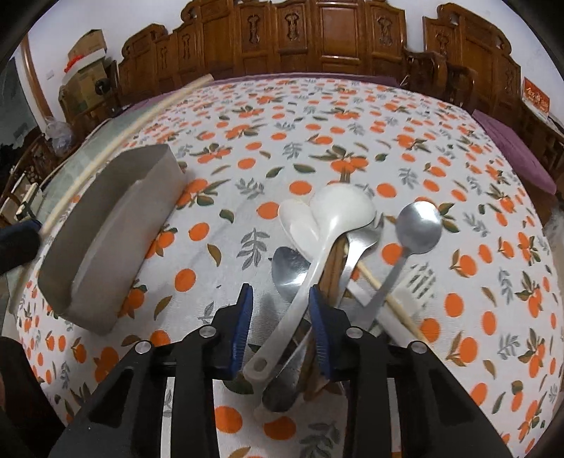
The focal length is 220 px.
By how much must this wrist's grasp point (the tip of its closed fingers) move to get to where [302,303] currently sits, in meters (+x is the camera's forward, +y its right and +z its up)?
(0.009, 0.013, -0.007)

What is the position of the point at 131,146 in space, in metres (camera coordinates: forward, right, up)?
(0.358, -0.323, 0.199)

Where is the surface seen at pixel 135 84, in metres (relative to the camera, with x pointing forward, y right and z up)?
(1.121, -1.169, 1.240)

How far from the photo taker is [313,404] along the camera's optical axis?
10.4cm

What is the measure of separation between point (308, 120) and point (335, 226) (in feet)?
0.730

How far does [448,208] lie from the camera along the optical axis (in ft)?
0.574

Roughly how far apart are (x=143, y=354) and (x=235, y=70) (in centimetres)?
137.9

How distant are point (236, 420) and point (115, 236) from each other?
0.167 m

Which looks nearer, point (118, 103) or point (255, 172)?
point (255, 172)

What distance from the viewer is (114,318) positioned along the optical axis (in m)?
0.143

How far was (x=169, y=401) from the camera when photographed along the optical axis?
0.106 meters

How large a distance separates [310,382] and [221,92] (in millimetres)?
604

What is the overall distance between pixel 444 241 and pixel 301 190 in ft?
0.478

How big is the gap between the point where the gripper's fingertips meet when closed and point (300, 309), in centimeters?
1.8

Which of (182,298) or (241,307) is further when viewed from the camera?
(182,298)

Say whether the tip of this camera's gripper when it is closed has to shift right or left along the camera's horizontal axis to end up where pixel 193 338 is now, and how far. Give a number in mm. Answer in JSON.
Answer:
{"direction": "left", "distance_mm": 35}

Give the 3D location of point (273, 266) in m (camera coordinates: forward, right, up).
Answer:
(0.154, -0.005, -0.020)

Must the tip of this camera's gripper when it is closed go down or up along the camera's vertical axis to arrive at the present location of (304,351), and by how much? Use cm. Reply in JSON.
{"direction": "down", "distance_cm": 2.8}

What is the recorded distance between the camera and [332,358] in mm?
67

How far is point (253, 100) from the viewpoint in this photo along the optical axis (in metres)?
0.377

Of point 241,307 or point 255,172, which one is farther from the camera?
point 255,172

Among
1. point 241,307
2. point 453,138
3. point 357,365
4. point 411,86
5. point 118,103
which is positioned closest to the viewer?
point 357,365

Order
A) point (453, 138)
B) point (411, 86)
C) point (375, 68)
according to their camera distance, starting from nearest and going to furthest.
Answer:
point (453, 138) < point (411, 86) < point (375, 68)

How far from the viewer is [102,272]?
131mm

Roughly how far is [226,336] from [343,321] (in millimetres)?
51

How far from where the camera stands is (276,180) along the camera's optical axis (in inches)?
8.59

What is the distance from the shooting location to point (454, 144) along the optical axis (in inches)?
9.56
